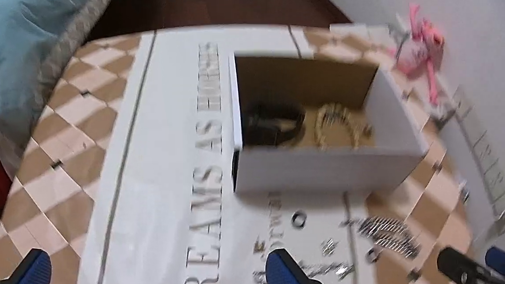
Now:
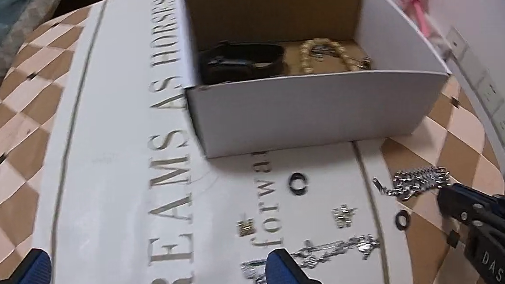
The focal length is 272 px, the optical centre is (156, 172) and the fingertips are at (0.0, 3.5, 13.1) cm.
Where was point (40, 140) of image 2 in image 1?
[96, 155]
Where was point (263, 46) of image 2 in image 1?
[290, 112]
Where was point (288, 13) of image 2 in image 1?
[313, 84]
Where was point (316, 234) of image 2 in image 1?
[307, 257]
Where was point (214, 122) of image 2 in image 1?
[250, 173]
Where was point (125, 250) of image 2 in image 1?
[167, 254]
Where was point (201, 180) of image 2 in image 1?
[230, 208]
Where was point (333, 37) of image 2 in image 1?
[345, 103]
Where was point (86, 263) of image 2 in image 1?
[135, 261]
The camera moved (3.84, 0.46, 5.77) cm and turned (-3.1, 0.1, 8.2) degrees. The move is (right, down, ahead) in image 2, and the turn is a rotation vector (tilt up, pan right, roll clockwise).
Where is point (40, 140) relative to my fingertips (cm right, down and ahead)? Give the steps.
Same point in image 1: (96, 155)
Lens distortion: too large to triangulate
Depth ≈ 23.9 cm
Right of the camera ≈ -10.9 cm
Down from the camera ≈ -3.1 cm
Offset = (right, down, depth) - fingertips = (-10.9, -3.1, 23.9) - (0.0, 3.5, 13.1) = (-10.9, -6.6, 10.8) cm
Between the fingers? no
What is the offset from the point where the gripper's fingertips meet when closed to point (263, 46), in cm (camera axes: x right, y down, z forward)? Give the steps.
Same point in image 1: (290, 112)
Lens distortion: too large to triangulate
Depth ≈ 19.5 cm
Right of the camera ≈ 8.9 cm
Down from the camera ≈ -10.4 cm
Offset = (right, down, depth) - fingertips = (8.9, -10.4, 19.5) - (0.0, 3.5, 13.1) = (8.9, -13.9, 6.4) cm
Between the fingers? no
